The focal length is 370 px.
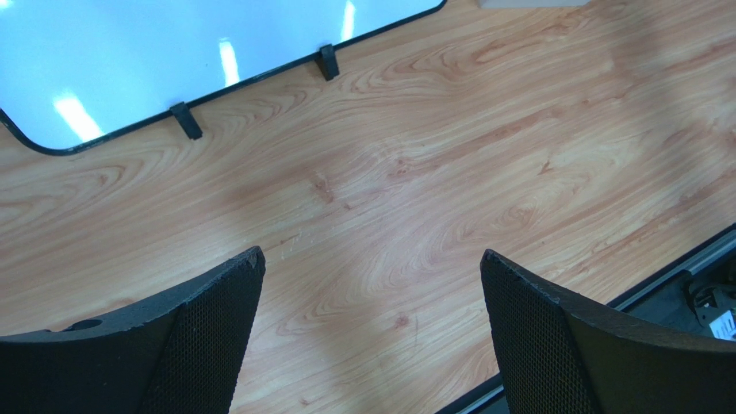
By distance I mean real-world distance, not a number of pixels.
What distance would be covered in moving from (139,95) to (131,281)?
0.554 ft

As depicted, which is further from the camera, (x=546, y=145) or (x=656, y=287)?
(x=656, y=287)

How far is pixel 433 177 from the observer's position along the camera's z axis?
0.430 m

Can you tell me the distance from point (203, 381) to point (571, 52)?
555 mm

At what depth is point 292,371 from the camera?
384 mm

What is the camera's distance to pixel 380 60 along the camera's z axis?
0.412 m

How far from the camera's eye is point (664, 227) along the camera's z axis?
529 millimetres

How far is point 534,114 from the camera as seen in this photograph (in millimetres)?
468

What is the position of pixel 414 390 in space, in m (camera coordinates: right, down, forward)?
(0.047, 0.204, 0.421)

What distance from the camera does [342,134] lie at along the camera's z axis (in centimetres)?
40.0

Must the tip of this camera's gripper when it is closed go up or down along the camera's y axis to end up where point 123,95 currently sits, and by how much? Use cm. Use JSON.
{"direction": "up", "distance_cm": 11.1}

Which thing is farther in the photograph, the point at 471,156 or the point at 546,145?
the point at 546,145

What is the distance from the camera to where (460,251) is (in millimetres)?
438

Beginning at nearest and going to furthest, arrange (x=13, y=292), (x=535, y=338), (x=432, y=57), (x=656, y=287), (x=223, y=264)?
(x=535, y=338) → (x=223, y=264) → (x=13, y=292) → (x=432, y=57) → (x=656, y=287)

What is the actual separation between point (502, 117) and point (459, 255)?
17.7 centimetres

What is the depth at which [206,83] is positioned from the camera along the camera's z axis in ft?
1.054

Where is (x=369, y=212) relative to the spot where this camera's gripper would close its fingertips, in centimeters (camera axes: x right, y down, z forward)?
(-0.3, -1.7, 25.9)

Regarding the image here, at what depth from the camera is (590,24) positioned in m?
0.495

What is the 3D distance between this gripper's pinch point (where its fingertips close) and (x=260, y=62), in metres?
0.264

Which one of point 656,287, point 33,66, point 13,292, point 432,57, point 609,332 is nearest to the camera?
point 609,332

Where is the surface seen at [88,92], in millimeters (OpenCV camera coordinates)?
(-217, -90, 282)

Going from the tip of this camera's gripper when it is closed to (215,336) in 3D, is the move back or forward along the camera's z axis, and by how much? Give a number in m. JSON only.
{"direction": "back", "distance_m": 0.046}

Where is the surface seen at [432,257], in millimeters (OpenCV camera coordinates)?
(68, 54, 428)

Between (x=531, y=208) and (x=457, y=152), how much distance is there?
122 millimetres

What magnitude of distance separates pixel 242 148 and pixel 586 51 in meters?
0.457

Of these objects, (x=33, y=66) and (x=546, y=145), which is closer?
(x=33, y=66)

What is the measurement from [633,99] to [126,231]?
640 millimetres
